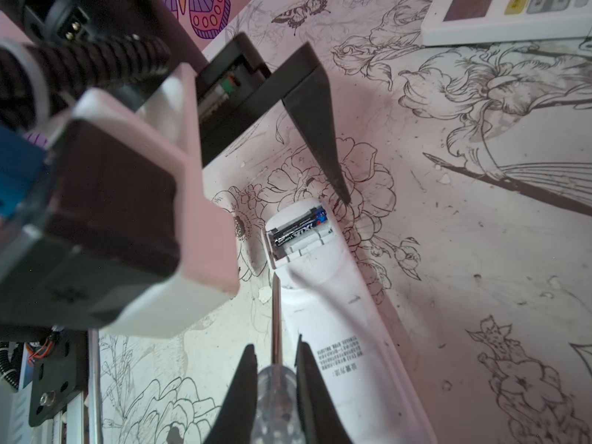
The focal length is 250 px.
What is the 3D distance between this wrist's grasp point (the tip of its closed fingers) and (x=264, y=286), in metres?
0.099

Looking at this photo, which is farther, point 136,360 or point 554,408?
point 136,360

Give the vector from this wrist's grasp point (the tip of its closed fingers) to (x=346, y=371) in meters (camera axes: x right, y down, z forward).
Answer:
(0.035, 0.026, 0.042)

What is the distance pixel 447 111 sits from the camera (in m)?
0.188

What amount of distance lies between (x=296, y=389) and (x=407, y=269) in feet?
0.364

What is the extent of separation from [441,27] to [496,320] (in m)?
0.196

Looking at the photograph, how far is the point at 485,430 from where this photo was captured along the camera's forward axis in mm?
123

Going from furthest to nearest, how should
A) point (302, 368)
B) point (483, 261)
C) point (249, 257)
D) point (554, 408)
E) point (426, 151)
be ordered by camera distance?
1. point (249, 257)
2. point (426, 151)
3. point (483, 261)
4. point (554, 408)
5. point (302, 368)

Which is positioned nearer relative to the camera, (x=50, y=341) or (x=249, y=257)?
(x=249, y=257)

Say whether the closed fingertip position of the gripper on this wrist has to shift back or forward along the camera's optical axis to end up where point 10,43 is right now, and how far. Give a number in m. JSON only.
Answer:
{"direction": "back", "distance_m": 0.043}

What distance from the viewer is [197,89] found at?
0.104 metres

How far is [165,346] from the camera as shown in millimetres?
208

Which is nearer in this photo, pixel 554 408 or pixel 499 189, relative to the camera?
pixel 554 408

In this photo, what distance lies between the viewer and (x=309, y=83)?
106 millimetres

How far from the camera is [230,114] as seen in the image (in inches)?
4.26

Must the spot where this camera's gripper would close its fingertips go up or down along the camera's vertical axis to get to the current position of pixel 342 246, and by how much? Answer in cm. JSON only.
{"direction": "up", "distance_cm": 3.3}

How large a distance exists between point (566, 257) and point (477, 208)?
0.135 ft

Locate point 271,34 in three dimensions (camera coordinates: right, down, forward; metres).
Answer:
(-0.034, -0.235, 0.327)

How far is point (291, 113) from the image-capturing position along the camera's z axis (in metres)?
0.112

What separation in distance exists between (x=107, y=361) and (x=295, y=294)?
0.208 metres

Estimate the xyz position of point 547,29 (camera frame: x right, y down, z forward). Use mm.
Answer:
(158, -114, 171)

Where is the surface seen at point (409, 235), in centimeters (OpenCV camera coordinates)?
(7.1, 0.8, 16.6)

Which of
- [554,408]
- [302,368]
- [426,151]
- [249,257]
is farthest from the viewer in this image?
[249,257]

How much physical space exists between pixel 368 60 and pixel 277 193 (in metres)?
0.147

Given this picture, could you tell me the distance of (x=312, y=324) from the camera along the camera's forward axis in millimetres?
153

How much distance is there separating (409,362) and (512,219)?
93mm

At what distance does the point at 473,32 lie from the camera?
18.9 cm
